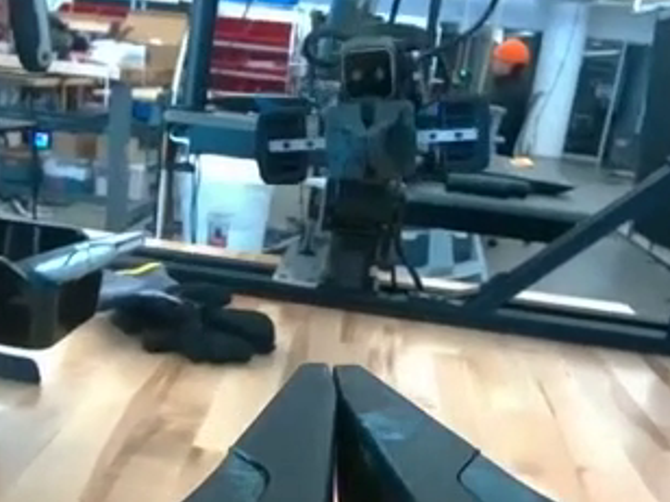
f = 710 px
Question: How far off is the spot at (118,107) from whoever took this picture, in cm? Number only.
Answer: 289

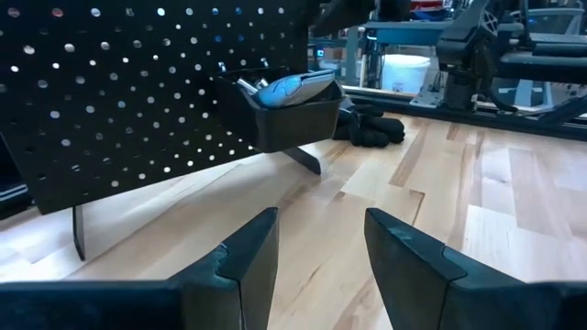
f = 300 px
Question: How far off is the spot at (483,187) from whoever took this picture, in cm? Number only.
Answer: 35

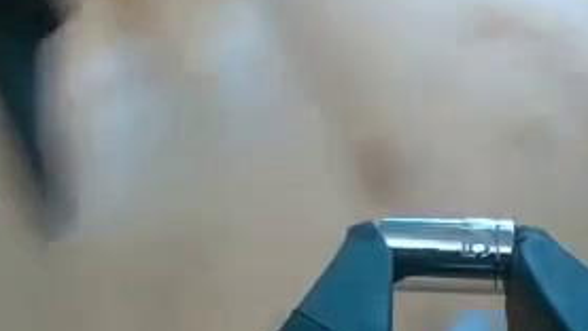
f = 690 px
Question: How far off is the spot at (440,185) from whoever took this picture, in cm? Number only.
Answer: 27

